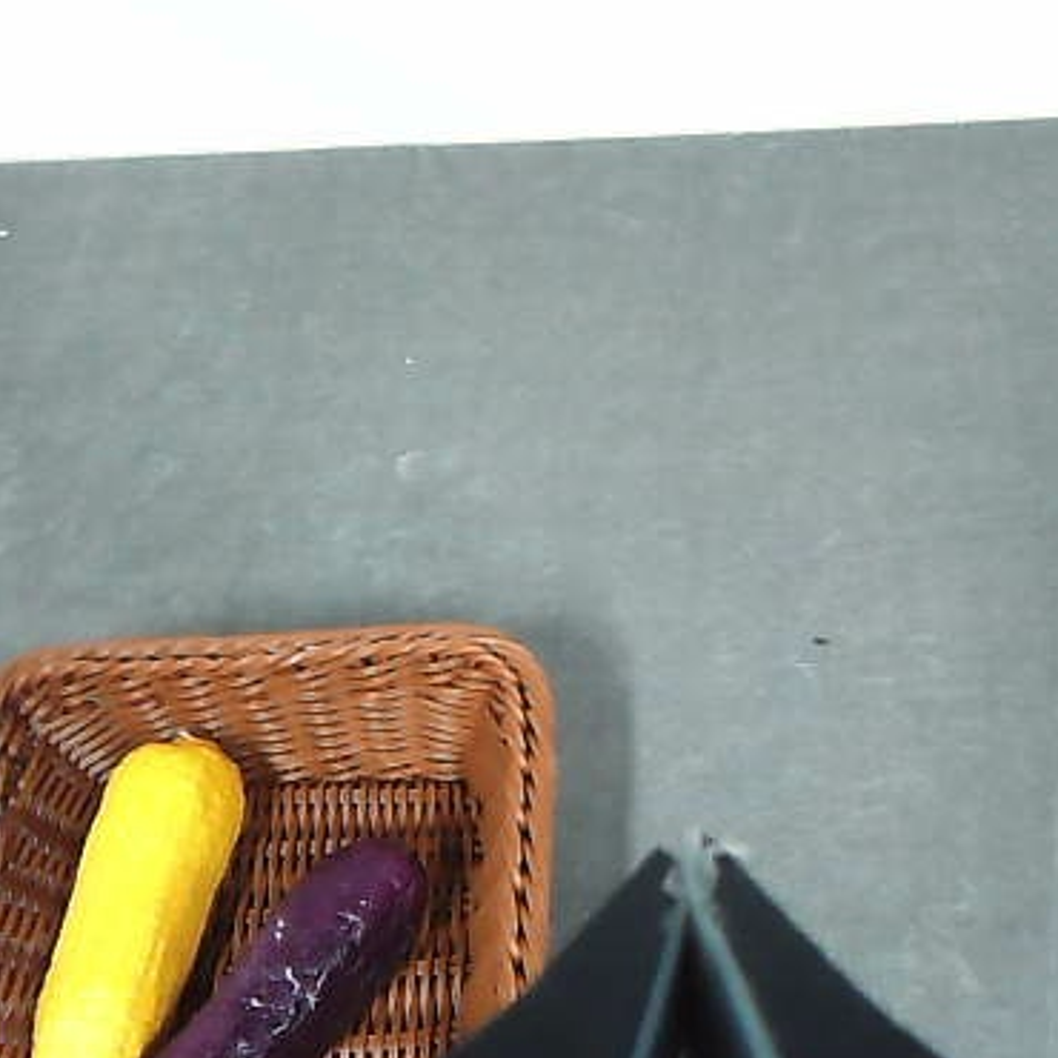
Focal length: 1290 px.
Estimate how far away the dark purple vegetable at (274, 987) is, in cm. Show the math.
Real size ≈ 3.7 cm
Edge pixels: (242, 959), (333, 1041)
Size in pixels = sqrt((333 - 242)^2 + (1041 - 959)^2) = 122 px
Depth = focal length * real size / size in pixels = 1290 * 3.7 / 122 = 39.1 cm
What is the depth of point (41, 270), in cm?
59.6
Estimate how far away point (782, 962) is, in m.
0.10
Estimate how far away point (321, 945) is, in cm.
38.9
